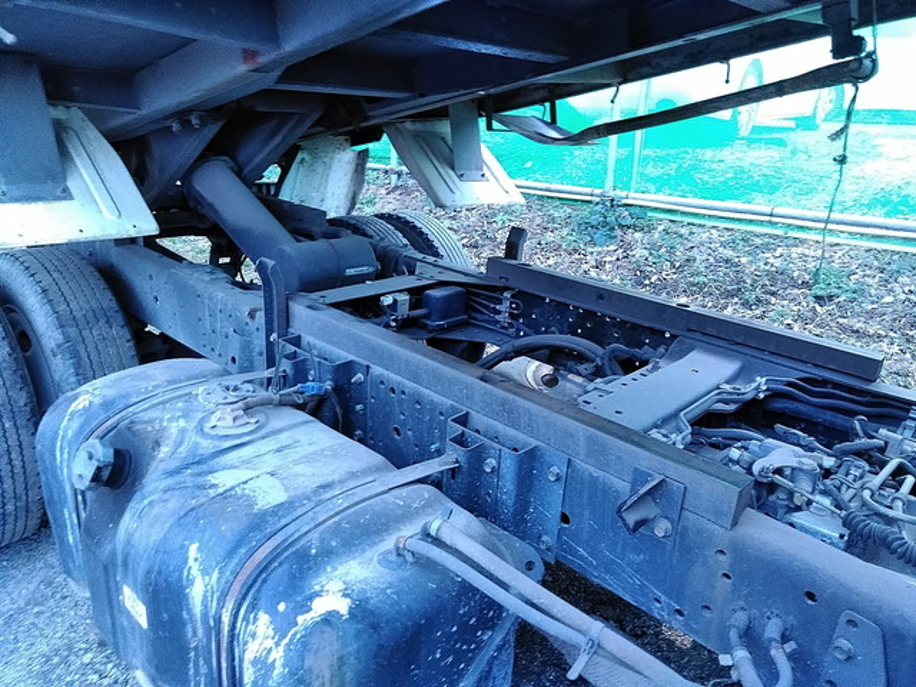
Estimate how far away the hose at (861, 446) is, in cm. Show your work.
Edge pixels: (832, 451), (884, 442)
Physical span ≈ 9.3 cm
Span in pixels = √((884 − 832)² + (451 − 442)²) = 53 px
Focal length ≈ 710 px
Depth = focal length × physical span / span in pixels = 710 × 9.3 / 53 = 124.6 cm
